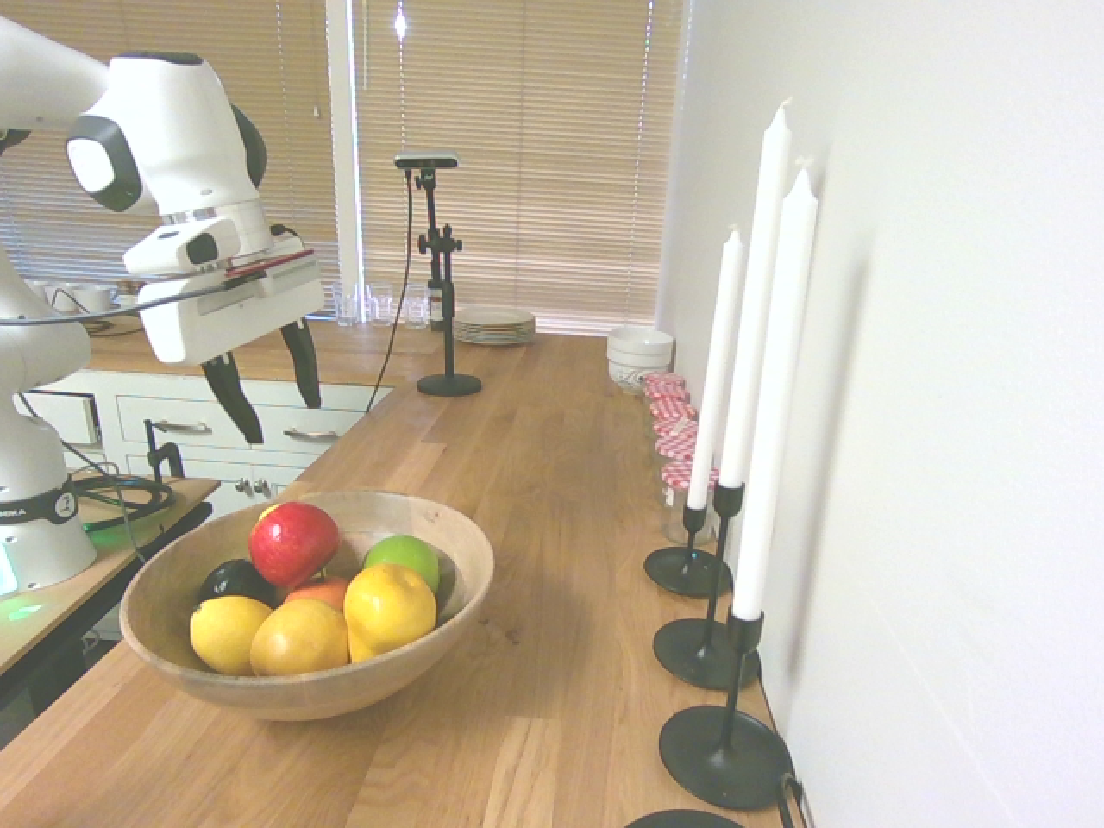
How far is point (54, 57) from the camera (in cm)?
69.9
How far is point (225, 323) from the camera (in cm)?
61.9
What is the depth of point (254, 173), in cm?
70.9
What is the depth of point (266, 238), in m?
0.63
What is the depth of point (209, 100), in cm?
57.5
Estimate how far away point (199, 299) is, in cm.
59.6
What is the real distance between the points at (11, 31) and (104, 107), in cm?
21.2
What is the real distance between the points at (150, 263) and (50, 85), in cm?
31.7
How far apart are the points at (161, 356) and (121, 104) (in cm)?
21.3
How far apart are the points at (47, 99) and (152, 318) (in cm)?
33.9
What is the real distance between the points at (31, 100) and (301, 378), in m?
0.39
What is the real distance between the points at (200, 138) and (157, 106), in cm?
3.7
